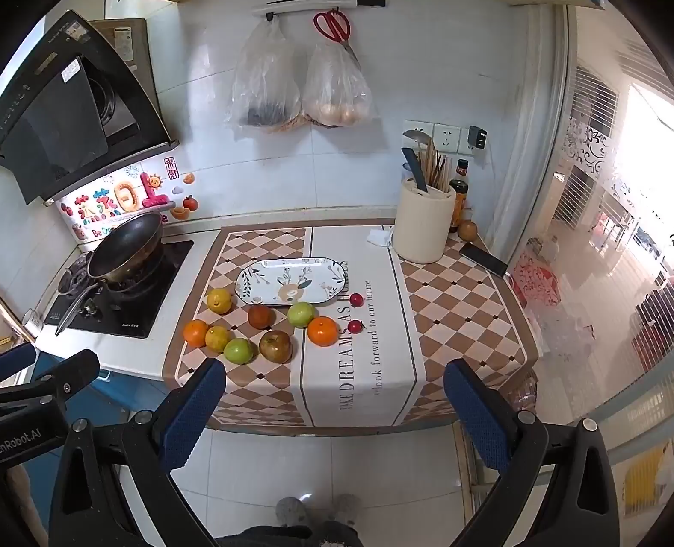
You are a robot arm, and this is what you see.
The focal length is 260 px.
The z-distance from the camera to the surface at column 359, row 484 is 86.6 cm.
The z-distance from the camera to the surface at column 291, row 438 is 102.8 cm.
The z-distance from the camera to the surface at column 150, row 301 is 62.2 cm.
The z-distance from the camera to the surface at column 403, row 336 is 54.3 cm.
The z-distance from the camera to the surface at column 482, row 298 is 60.9 cm.
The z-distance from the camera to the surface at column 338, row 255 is 73.8 cm.
